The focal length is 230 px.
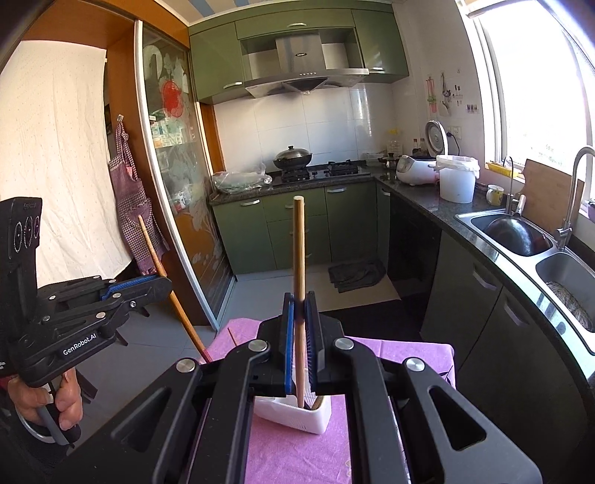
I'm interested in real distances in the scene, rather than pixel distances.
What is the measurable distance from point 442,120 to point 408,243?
3.234 ft

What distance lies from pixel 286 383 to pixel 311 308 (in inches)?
1.71

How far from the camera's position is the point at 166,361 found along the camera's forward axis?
1266mm

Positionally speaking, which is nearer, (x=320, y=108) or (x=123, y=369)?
(x=123, y=369)

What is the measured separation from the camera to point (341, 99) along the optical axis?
1.78 metres

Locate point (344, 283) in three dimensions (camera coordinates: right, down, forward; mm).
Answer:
(390, 298, 1789)

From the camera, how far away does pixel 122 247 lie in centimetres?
106.1

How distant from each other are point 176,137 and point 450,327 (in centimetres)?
185.8

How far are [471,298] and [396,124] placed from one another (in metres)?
1.85

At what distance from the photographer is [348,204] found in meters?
1.68

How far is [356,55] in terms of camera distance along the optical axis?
1.33 meters

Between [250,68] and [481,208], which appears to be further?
[250,68]

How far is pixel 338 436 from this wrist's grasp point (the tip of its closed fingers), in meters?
0.35

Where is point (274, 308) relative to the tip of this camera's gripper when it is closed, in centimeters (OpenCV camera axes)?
(-15.8, 43.0, 154.3)

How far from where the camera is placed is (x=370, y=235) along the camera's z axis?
5.937 ft

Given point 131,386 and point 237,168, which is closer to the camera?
point 131,386

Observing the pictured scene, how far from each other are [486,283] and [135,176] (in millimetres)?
1652

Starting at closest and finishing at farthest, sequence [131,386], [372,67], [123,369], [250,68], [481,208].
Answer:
[481,208] → [131,386] → [123,369] → [372,67] → [250,68]

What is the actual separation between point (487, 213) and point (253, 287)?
1.78 m

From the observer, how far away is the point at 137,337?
1.48 m

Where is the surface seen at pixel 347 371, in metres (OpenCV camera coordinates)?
(0.018, 0.044, 0.070)

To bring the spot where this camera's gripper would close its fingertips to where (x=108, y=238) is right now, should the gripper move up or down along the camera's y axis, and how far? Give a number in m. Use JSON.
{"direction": "up", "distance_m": 0.076}

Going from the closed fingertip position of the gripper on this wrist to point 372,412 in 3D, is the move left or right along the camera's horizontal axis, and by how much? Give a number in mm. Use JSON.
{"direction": "right", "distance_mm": 20}

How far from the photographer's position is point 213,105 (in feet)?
5.79

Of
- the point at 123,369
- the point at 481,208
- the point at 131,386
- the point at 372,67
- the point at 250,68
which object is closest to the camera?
the point at 481,208

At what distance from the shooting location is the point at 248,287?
1945 millimetres

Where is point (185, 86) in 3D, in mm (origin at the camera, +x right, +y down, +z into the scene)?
(-836, -1203, 1280)
